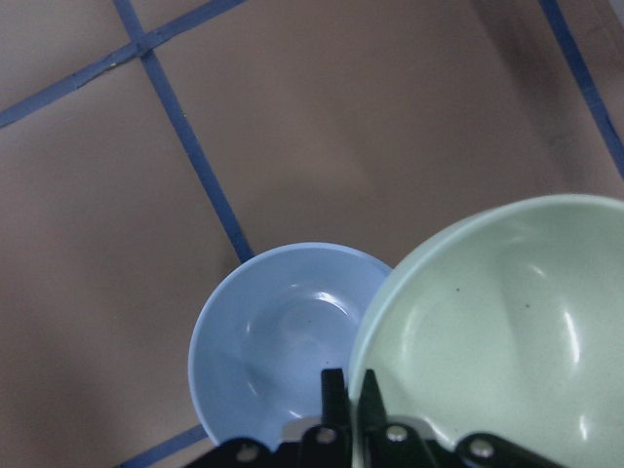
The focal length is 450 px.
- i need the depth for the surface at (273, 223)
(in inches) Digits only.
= 11.6
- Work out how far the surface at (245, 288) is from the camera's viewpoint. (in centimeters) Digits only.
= 25.2
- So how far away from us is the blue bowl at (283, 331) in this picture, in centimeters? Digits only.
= 28.1
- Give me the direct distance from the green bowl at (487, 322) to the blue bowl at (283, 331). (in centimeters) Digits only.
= 13.7
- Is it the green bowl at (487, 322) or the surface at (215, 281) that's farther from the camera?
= surface at (215, 281)
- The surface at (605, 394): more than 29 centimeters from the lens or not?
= no
